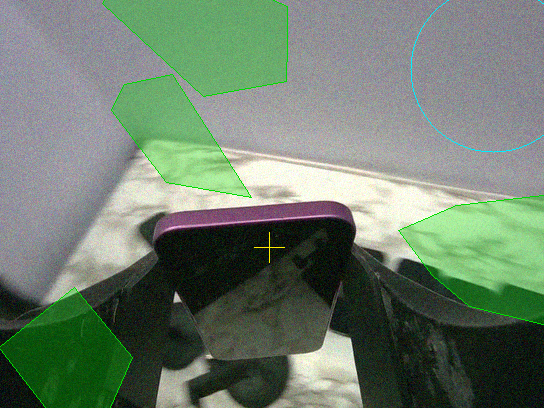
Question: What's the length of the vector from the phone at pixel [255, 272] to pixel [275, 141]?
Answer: 0.588 meters.

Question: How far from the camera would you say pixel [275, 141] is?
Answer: 0.694 meters.

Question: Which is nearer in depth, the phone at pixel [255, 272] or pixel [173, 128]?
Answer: The phone at pixel [255, 272].

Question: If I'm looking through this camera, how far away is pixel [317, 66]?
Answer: 0.487 meters.

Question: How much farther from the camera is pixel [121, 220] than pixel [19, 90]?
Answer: 0.129 meters.

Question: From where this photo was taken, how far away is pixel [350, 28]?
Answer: 0.416 meters.

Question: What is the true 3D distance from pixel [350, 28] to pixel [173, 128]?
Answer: 0.517 meters.

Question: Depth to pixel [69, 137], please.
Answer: 0.721 meters.

